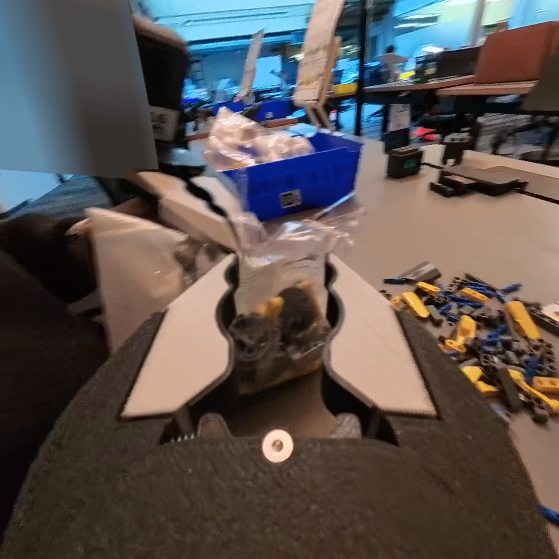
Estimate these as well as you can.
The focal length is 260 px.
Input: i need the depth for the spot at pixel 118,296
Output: roughly 0.137 meters
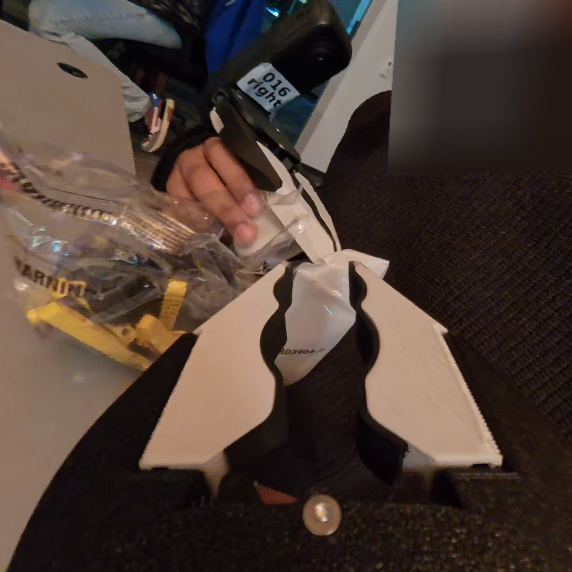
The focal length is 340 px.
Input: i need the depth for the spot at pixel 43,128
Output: roughly 0.397 meters
